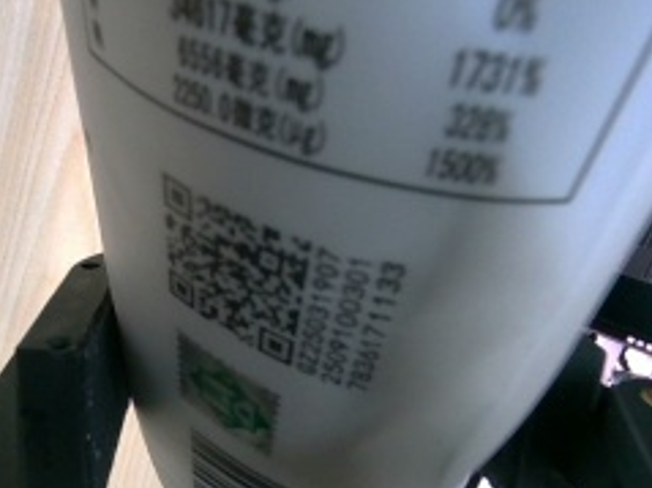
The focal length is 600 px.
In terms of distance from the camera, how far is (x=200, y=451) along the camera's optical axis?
0.08m

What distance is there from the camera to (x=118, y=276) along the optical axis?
0.07 metres

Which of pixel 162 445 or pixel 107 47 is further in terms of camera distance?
pixel 162 445

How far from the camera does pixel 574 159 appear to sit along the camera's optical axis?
4.8 cm

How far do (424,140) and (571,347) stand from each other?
0.111 feet

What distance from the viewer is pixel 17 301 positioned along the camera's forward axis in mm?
204

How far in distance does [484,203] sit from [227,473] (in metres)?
0.05

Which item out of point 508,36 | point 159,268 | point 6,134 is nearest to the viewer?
point 508,36

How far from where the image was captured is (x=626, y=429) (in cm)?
7.4

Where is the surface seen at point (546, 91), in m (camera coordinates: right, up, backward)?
(0.015, 0.011, -0.045)

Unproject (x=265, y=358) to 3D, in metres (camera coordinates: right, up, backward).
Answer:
(-0.007, -0.013, -0.065)

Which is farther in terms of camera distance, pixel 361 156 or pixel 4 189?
pixel 4 189

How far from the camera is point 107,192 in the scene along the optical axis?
2.49 inches

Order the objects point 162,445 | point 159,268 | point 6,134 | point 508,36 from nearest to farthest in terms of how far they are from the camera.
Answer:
point 508,36, point 159,268, point 162,445, point 6,134

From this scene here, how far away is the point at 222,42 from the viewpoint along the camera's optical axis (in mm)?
45

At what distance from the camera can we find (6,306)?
0.656 ft

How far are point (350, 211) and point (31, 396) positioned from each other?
0.05 m

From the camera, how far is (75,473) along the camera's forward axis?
71 millimetres

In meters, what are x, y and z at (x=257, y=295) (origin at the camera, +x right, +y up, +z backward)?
(-0.007, -0.005, -0.060)

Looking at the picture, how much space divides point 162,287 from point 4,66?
0.14 meters

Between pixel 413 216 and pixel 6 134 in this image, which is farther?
pixel 6 134

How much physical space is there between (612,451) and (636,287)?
1.35 meters

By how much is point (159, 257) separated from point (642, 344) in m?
1.38
